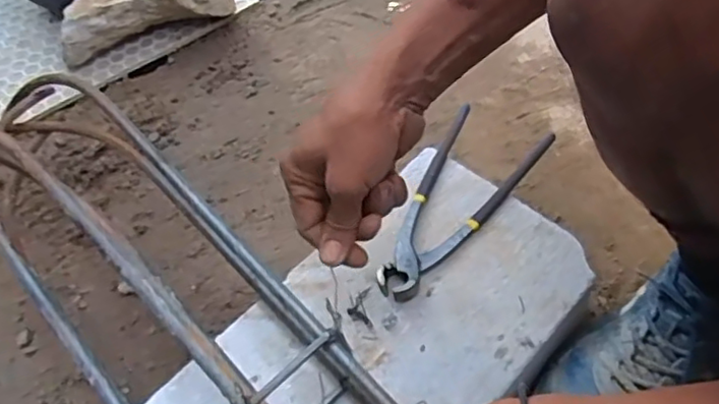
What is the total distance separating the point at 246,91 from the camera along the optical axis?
2.557ft

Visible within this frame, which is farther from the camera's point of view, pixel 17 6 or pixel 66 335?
pixel 17 6

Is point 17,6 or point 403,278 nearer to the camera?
point 403,278

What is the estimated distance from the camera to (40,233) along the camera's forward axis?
69.7cm

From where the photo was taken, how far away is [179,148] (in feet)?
2.42

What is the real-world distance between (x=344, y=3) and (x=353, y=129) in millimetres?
513

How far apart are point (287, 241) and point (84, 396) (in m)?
0.22

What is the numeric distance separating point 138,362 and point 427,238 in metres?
0.28

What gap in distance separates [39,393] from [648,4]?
0.59 metres

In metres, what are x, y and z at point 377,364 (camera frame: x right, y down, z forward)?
(0.015, 0.121, 0.471)

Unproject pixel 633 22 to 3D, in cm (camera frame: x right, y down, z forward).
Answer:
(8.3, -5.4, 18.2)

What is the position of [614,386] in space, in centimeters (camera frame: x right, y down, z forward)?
(18.7, 13.5, 44.0)

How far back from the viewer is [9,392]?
593 mm

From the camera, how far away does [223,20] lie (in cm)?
84.3

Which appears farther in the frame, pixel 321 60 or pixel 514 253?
pixel 321 60

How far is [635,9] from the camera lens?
0.590ft

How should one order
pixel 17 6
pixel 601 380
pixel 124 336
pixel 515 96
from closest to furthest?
pixel 601 380, pixel 124 336, pixel 515 96, pixel 17 6

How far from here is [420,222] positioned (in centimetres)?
53.3

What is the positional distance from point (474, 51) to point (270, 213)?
0.33m

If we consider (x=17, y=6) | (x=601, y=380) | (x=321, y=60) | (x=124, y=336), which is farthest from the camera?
(x=17, y=6)

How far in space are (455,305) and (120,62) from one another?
55.1 cm

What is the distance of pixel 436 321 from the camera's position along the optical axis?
0.48 m

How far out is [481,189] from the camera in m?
0.55
